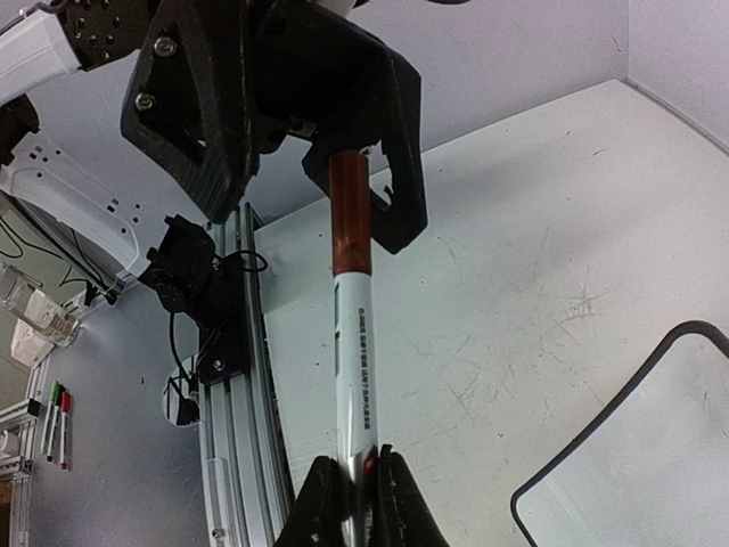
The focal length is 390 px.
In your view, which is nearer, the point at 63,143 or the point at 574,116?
the point at 63,143

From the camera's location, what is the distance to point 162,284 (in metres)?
0.378

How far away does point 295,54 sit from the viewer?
127 mm

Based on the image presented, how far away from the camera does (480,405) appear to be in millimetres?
335

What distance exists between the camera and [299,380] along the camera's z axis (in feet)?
1.374

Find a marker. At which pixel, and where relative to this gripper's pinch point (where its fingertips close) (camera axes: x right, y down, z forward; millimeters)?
(355, 365), offset (-2, -29, 0)

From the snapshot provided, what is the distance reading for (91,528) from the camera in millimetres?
367

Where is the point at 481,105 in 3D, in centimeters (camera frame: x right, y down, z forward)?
(20.0, -26.8, 56.4)

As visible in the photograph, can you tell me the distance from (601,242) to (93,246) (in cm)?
75.1

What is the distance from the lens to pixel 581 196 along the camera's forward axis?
0.431 metres

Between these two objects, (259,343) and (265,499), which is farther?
(259,343)

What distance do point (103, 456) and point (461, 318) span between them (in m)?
0.514

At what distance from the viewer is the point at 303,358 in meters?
0.434

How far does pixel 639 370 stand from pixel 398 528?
0.176 metres

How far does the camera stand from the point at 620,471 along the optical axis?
17.1 centimetres

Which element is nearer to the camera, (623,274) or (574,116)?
(623,274)

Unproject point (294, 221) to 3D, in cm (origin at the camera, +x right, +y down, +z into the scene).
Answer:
(-9.3, -7.9, 58.8)

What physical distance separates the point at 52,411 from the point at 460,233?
716 millimetres
